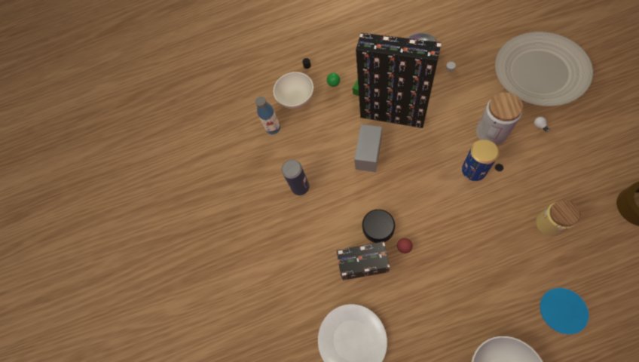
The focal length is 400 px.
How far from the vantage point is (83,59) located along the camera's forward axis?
143.3cm

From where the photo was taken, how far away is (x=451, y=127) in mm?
1139

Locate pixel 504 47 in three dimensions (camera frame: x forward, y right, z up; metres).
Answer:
(1.191, 0.557, 0.400)

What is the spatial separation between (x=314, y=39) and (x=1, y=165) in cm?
111.0

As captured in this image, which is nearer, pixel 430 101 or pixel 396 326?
pixel 396 326

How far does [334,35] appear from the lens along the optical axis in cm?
132.4

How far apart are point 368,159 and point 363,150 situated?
30 mm

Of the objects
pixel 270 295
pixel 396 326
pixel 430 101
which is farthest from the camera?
pixel 430 101

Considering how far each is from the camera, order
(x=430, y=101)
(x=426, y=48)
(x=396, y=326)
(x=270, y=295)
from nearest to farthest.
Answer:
(x=426, y=48) → (x=396, y=326) → (x=270, y=295) → (x=430, y=101)

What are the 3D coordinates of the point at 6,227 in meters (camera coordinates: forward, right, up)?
(1.207, -0.955, -0.141)

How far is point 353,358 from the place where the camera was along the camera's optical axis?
0.940 metres

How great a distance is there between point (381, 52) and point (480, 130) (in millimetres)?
382

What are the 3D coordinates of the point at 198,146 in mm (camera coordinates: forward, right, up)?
(1227, -375, 106)

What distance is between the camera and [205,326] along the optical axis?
1.017 m

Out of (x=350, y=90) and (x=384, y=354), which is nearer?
(x=384, y=354)

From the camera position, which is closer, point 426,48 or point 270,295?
point 426,48

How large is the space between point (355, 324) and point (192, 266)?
46.5 cm

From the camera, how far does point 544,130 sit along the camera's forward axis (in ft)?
3.554

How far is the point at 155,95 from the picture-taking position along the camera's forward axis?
4.350 feet

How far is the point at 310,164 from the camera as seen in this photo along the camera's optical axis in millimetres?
1153

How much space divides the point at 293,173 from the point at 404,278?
0.386 m

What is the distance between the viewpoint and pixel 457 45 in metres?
1.243

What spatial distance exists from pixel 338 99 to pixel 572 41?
70.6 cm
